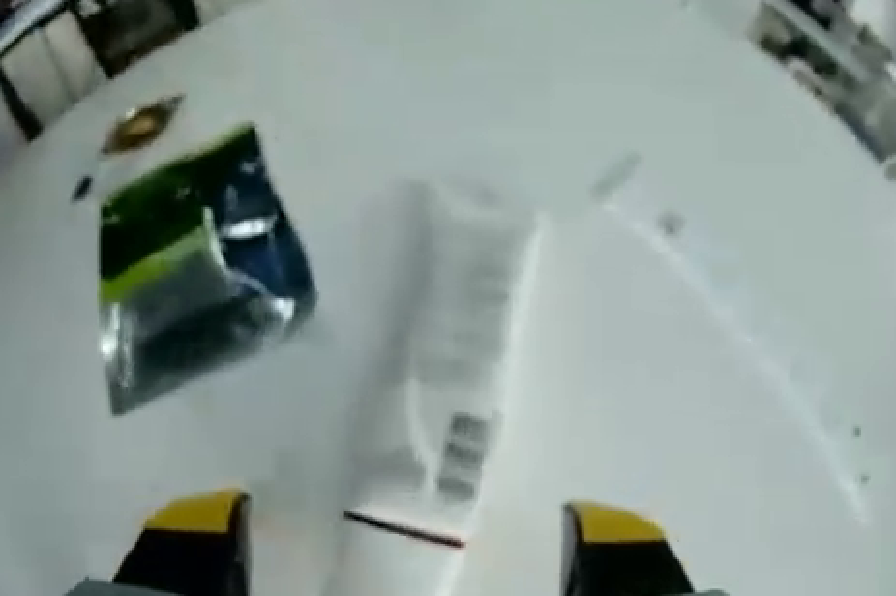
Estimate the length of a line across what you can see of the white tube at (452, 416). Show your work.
Physical size: about 4.1 cm
Edges: (382, 398), (499, 429)
Size in the image = sqrt((499 - 382)^2 + (429 - 398)^2) = 121 px
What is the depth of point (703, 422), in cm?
14.4
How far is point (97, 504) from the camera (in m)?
0.139
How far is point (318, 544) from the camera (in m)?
0.134
